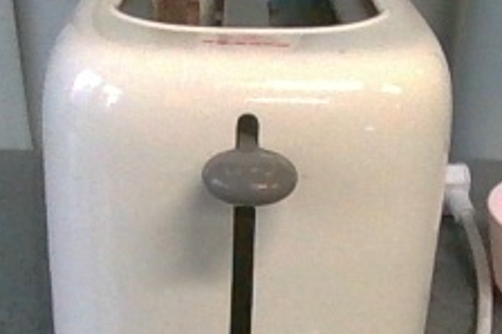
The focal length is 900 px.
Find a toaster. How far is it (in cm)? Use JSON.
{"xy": [247, 164], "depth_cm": 22.5}
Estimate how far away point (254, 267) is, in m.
0.258
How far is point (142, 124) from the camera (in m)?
0.243
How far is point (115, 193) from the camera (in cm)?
25.3
